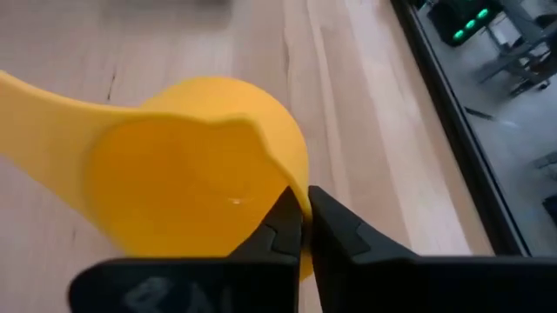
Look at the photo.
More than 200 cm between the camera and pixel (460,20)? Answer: Yes
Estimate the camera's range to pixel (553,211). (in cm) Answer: The range from the camera to pixel (553,211) is 217.6 cm.
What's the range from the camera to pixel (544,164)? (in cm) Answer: From the lens, pixel (544,164) is about 258.1 cm away.
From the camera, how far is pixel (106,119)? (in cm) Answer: The distance from the camera to pixel (106,119) is 8.6 cm.
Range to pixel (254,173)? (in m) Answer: Looking through the camera, pixel (254,173) is about 0.133 m away.
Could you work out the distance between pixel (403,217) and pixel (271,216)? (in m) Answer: Straight-line distance, pixel (403,217) to pixel (271,216): 0.188 m.
